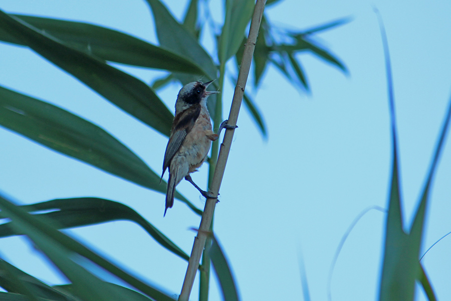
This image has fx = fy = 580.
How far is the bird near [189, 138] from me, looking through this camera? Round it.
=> 42 cm.
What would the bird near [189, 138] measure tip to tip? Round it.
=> 10 cm.
